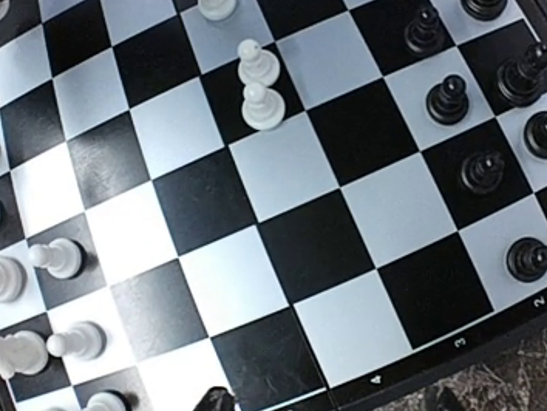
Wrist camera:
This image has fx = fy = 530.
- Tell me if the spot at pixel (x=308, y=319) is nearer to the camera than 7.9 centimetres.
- no
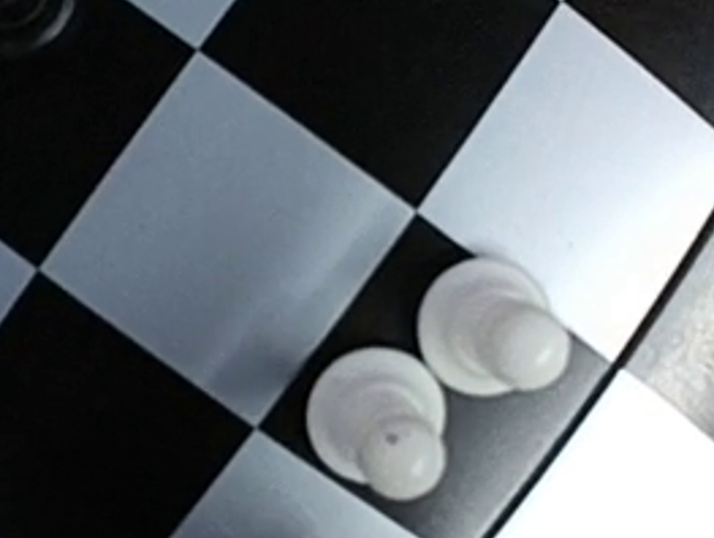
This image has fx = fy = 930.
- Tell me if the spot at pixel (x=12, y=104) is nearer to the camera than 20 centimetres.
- yes
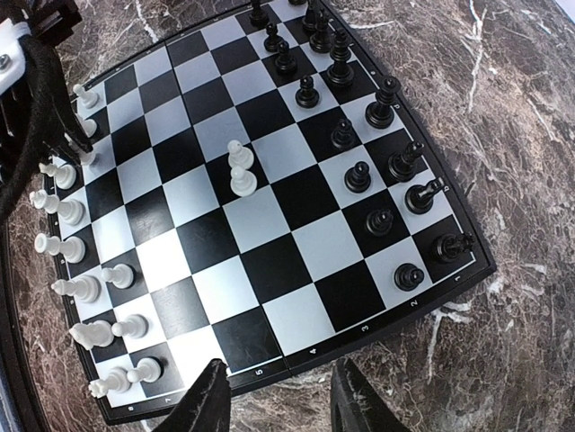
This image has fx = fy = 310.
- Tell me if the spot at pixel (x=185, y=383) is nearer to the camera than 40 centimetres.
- yes
